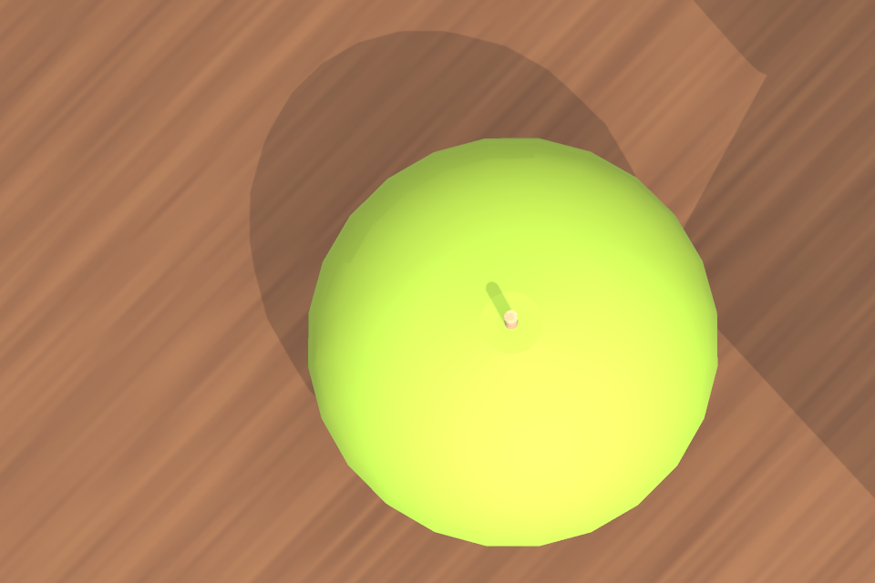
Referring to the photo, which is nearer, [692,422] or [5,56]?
[692,422]

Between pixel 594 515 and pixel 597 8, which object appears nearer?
pixel 594 515

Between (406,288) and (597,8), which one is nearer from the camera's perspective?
(406,288)

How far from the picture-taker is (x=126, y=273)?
0.578 metres

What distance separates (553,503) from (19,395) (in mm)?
132

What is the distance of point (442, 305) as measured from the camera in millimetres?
500

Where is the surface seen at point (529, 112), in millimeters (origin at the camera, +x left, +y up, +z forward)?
(-20, 39, 579)

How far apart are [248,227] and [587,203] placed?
0.098 m

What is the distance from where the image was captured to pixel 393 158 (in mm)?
579

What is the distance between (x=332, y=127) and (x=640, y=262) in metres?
0.100

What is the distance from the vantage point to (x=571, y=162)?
0.518 m

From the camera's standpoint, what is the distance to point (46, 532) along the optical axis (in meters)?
0.572

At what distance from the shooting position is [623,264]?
19.86 inches

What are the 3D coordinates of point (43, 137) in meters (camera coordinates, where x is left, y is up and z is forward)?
(0.086, 0.034, 0.582)

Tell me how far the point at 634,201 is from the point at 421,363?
54 millimetres

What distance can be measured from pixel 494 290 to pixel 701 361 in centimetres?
4.6

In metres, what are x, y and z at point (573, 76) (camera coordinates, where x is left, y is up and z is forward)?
(-0.030, 0.047, 0.580)

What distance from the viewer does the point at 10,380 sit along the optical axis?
0.576 meters

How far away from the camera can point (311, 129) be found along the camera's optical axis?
580mm

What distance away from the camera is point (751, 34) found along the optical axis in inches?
22.81

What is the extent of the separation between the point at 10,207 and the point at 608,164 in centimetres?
13.7
